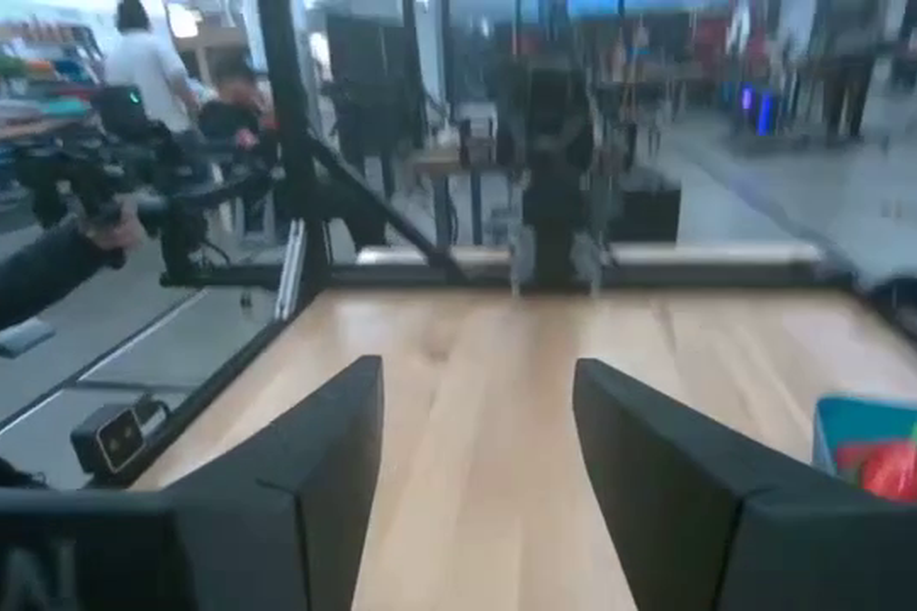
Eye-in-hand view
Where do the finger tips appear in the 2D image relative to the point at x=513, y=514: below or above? above
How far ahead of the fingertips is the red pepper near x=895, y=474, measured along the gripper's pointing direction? 6 in
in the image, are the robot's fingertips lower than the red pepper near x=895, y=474 no
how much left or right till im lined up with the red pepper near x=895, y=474 right: 10 in
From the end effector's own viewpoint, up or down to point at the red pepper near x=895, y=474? down
